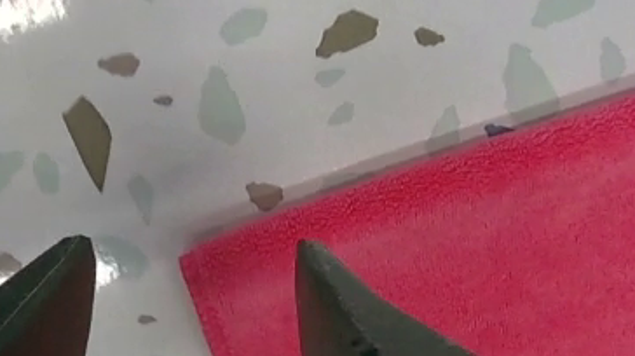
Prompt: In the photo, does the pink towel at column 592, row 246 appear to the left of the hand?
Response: No

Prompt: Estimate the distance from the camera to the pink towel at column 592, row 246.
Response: 208 millimeters

